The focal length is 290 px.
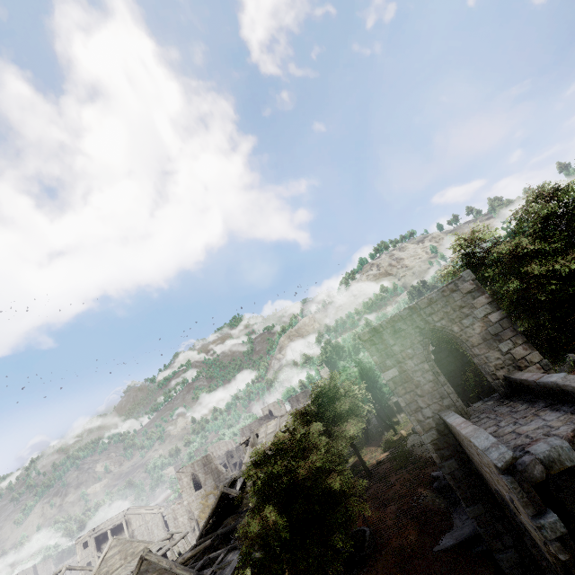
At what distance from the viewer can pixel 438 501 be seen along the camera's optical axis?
16422mm

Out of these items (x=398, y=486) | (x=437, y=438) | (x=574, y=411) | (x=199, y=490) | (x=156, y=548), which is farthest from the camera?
(x=199, y=490)

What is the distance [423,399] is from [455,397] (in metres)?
1.31

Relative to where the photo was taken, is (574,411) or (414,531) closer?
(574,411)

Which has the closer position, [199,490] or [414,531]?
[414,531]

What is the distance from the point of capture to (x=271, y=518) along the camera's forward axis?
1085 cm

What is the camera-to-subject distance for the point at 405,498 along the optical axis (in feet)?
58.2

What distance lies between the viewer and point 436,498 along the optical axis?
55.0ft

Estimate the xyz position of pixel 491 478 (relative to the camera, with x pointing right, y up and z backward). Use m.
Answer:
(6.33, -5.91, -8.90)

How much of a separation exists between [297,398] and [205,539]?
4469cm

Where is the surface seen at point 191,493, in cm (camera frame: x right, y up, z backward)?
(-1558, -3357, -4681)

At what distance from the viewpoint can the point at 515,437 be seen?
8602 mm

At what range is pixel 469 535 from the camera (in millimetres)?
12906

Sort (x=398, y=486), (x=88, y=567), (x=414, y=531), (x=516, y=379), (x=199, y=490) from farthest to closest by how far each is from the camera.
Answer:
1. (x=199, y=490)
2. (x=88, y=567)
3. (x=398, y=486)
4. (x=414, y=531)
5. (x=516, y=379)

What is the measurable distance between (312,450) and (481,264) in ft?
42.6

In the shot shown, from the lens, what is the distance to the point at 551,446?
711cm

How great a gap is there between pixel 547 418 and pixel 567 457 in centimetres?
201

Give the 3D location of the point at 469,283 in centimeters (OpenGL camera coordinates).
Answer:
(850, 19, -1344)

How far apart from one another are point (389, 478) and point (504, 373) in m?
13.3

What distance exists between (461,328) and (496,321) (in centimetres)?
143

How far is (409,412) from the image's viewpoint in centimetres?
1288

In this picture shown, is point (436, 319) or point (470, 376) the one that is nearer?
point (436, 319)

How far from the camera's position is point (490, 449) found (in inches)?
284
